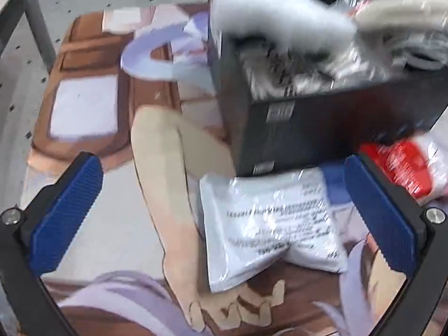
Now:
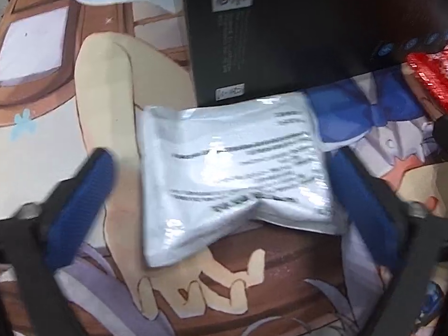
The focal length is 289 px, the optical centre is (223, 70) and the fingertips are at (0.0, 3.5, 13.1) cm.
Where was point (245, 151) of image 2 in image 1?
[279, 212]
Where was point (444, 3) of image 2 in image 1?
[430, 98]
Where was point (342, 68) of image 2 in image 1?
[347, 148]
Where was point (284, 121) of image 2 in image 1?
[306, 191]
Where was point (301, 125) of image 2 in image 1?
[317, 194]
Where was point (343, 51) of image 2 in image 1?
[348, 139]
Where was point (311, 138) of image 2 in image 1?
[324, 203]
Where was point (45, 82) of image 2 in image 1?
[103, 144]
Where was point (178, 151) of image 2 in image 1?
[231, 210]
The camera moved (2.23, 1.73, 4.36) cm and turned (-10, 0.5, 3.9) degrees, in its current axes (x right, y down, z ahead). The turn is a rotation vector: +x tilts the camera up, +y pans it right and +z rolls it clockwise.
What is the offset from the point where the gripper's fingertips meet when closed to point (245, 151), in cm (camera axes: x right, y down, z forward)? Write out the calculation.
Match in image 1: (279, 212)
Lens distortion: too large to triangulate
Estimated depth: about 11.6 cm
Right of the camera = (x - centre x) * depth / focal length = (245 - 223) * 11.6 / 289 = 0.9 cm
Down from the camera = (y - centre y) * depth / focal length = (151 - 70) * 11.6 / 289 = 3.3 cm
Offset = (right, down, depth) - fingertips = (0.9, 3.3, 11.6) - (0.0, 3.5, 13.1) = (0.9, -0.2, -1.5) cm
Would closing now pinch that exact spot? yes
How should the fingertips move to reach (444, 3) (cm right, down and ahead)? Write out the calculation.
Match in image 1: (430, 98)
Lens distortion: too large to triangulate
Estimated depth: about 11.7 cm
Right of the camera: about 11.7 cm
Down from the camera: about -3.5 cm
Offset = (right, down, depth) - fingertips = (11.7, -3.5, 11.7) - (0.0, 3.5, 13.1) = (11.7, -7.0, -1.4) cm
Would closing now pinch that exact spot? no
